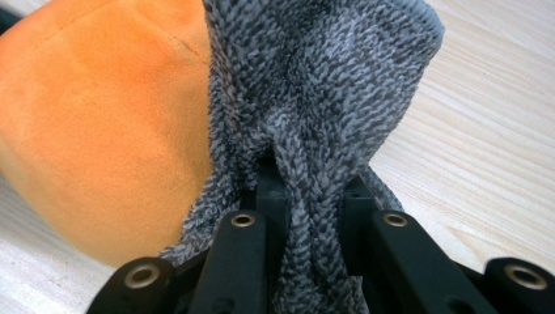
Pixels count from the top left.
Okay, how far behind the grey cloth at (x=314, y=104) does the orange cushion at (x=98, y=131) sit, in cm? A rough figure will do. 3
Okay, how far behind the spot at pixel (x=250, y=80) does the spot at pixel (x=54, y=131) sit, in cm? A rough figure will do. 3
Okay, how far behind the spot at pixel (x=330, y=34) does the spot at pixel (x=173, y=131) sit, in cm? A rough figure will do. 4
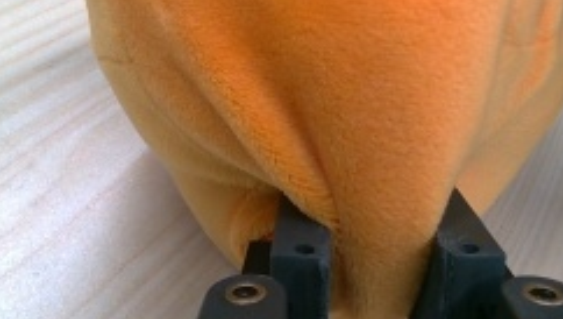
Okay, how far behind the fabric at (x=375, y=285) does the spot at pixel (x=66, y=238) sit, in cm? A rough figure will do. 5
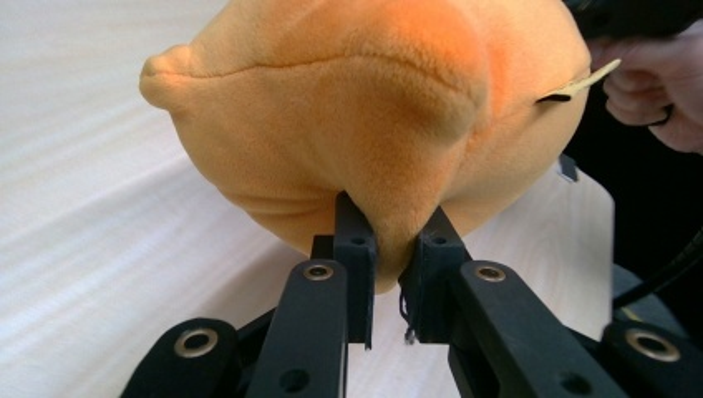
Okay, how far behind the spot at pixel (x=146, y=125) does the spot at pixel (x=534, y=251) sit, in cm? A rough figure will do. 6
